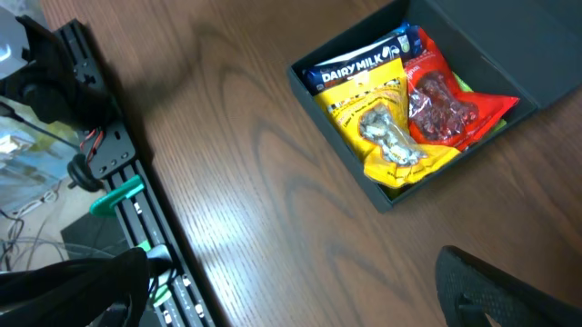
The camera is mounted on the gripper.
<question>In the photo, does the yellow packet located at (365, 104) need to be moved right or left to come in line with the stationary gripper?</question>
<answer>Left.</answer>
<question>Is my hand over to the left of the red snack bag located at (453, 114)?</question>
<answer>Yes.</answer>
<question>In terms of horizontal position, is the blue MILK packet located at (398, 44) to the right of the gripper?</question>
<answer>Yes.</answer>
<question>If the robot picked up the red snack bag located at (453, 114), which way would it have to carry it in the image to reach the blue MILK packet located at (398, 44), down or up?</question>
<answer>Up.</answer>
